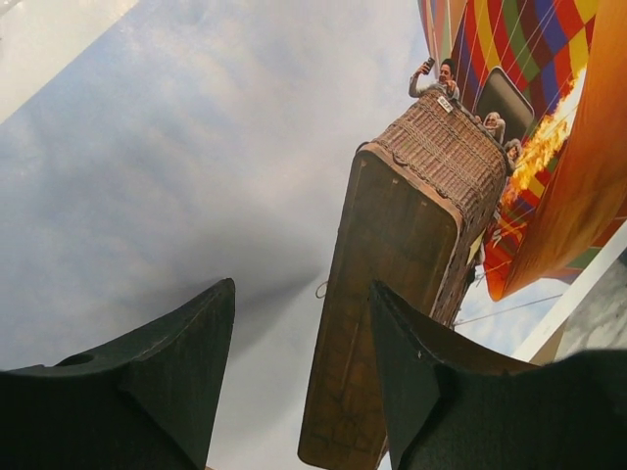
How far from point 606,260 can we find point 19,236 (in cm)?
34.0

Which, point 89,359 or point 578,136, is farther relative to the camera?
point 578,136

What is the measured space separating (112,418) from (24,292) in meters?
0.09

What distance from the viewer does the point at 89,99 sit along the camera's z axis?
0.12 metres

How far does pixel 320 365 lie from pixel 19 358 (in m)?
0.11

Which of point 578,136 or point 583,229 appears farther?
point 583,229

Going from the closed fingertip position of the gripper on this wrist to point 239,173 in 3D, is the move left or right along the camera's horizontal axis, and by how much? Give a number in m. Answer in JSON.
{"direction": "left", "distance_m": 0.021}

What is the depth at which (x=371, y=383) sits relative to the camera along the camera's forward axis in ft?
0.59

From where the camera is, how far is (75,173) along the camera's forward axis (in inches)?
4.69

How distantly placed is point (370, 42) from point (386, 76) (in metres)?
0.01

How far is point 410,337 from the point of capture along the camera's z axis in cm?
8.9

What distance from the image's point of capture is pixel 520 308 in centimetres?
23.9

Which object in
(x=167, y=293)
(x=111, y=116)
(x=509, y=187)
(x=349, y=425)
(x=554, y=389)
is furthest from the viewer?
(x=509, y=187)

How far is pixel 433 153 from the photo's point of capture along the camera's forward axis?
0.562 ft

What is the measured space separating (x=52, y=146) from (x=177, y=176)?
0.122 ft

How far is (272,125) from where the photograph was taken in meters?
0.14

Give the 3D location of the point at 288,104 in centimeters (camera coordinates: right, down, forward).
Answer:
(-1.0, -5.0, 14.1)

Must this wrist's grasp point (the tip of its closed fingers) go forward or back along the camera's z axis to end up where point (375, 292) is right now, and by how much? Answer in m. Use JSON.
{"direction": "back", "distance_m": 0.019}

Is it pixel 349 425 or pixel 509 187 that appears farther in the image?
pixel 509 187

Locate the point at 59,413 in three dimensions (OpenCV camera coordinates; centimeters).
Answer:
(-3.5, 2.3, 5.1)

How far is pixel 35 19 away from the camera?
0.11 m

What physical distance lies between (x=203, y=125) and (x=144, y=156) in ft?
0.07

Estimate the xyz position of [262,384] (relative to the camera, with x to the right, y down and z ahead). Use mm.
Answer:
(-24, 63, 166)

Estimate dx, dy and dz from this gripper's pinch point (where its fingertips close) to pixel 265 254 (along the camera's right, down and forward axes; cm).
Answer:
(-1.4, -1.3, 0.2)

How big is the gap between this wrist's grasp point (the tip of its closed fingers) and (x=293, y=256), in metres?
0.01

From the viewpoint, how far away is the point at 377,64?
152mm

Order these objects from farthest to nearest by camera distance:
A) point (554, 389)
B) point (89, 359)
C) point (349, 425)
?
point (349, 425) > point (89, 359) > point (554, 389)
